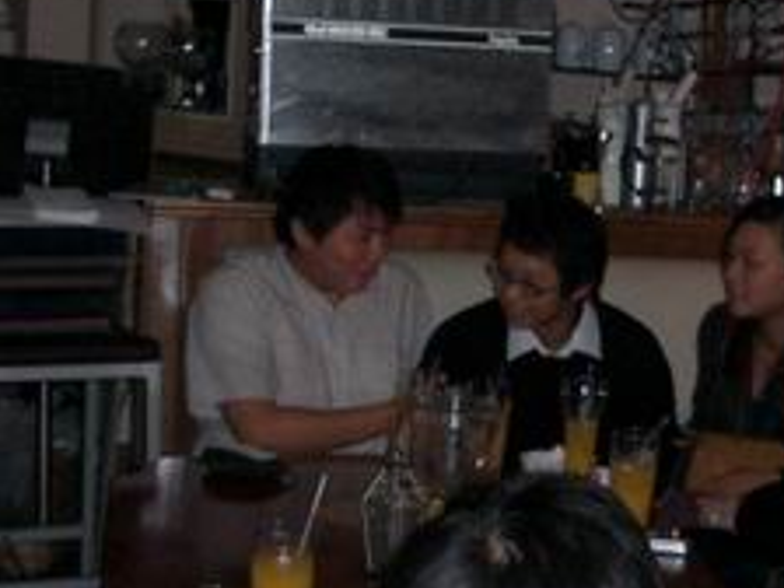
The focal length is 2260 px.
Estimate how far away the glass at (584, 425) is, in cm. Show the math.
Edges: (586, 359), (582, 476)
Physical size ≈ 18.3 cm
Size in the image = √((586 − 582)² + (476 − 359)²) = 117 px
Distance = focal length × physical size / size in the image = 2260 × 18.3 / 117 = 353.5 cm
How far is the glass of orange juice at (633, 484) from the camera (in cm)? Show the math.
Edges: (654, 430), (645, 527)
Physical size ≈ 13.9 cm
Size in the image = √((654 − 645)² + (527 − 430)²) = 97 px
Distance = focal length × physical size / size in the image = 2260 × 13.9 / 97 = 323.9 cm
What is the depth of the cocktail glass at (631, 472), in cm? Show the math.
Edges: (649, 430), (639, 523)
Physical size ≈ 13.4 cm
Size in the image = √((649 − 639)² + (523 − 430)²) = 94 px
Distance = focal length × physical size / size in the image = 2260 × 13.4 / 94 = 322.2 cm
